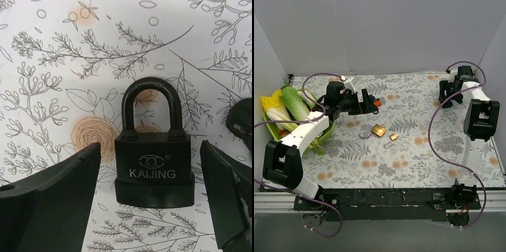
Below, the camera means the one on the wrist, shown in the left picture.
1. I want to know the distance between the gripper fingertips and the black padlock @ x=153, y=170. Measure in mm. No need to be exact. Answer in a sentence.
Distance from the claw tips to the black padlock @ x=153, y=170 is estimated at 15mm.
